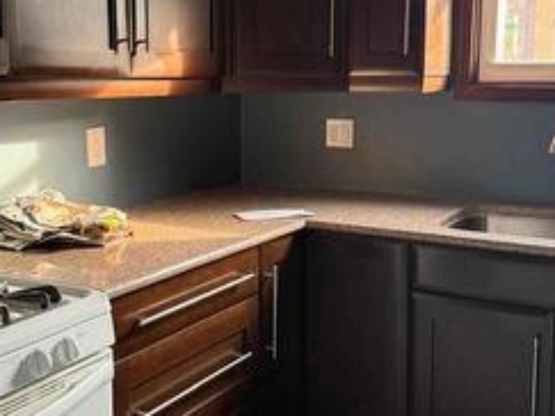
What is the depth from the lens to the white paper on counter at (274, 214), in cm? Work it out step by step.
Opposite edges: (234, 216), (314, 213)
Actual span across the view: about 24.6 cm
Apparent span = sqrt((314 - 234)^2 + (216 - 213)^2) = 80 px
Focal length: about 780 px
Depth = focal length * actual span / apparent span = 780 * 24.6 / 80 = 239.8 cm
